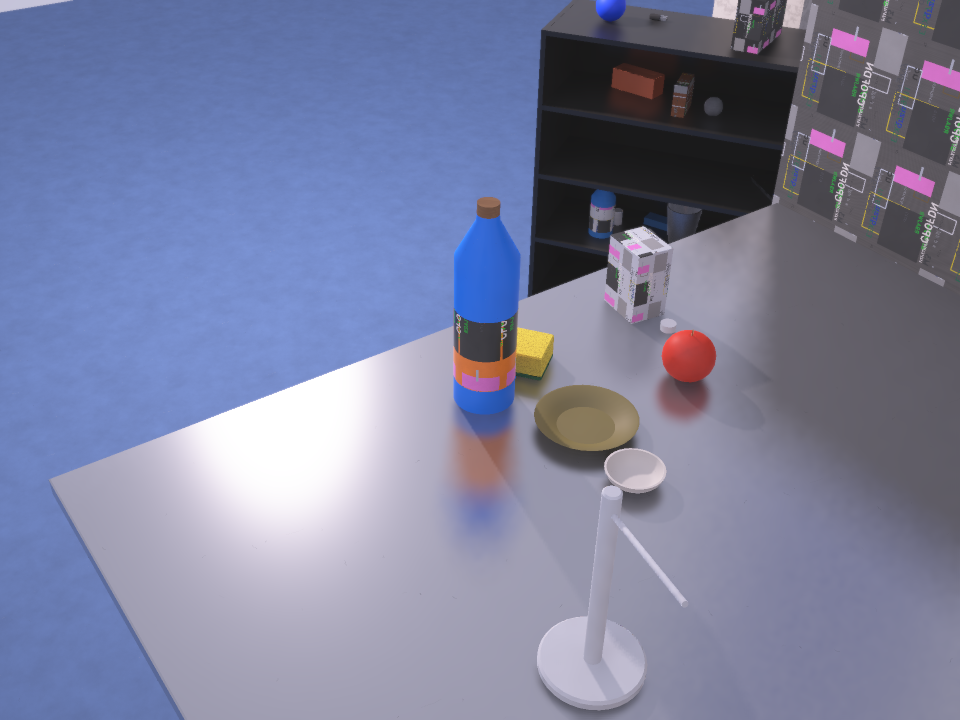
The distance between the lens and the box seen at [638, 274] is 5.4 ft.
Between the spot at [125, 375] and the plate seen at [586, 417], the one that lies farther from the camera is the spot at [125, 375].
The distance from the camera to the spot at [507, 671] is 3.8 ft.
The bowl seen at [635, 470] sits 4.6 ft from the camera.
